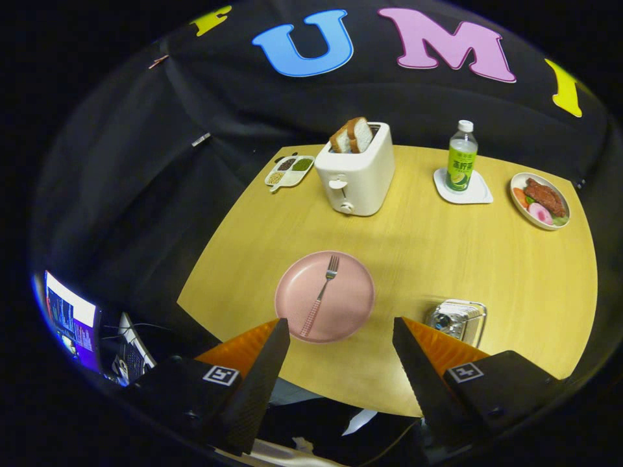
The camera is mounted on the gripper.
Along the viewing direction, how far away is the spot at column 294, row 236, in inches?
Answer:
20.6 inches.
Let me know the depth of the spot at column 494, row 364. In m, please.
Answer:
0.047 metres.
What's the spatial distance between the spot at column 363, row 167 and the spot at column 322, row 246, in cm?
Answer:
21.7 centimetres.
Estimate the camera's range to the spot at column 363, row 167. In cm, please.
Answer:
35.9 centimetres.
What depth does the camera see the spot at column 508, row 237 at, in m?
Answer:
0.306 metres.
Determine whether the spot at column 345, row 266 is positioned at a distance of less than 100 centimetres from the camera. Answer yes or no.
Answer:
Yes.
